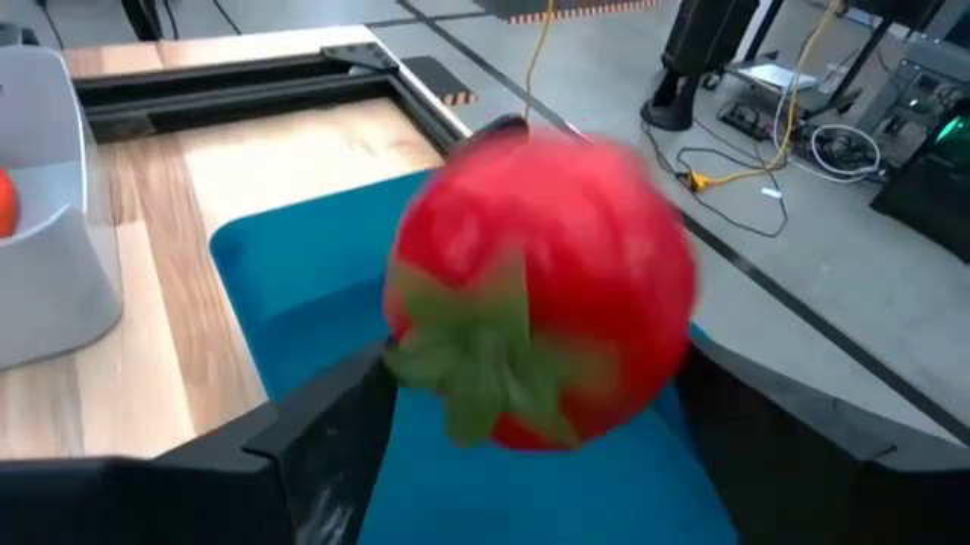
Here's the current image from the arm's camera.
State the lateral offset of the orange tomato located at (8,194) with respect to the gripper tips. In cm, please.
31.3 cm left.
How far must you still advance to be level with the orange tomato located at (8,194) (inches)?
~8.2 in.
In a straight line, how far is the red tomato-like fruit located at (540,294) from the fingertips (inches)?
~1.1 in.
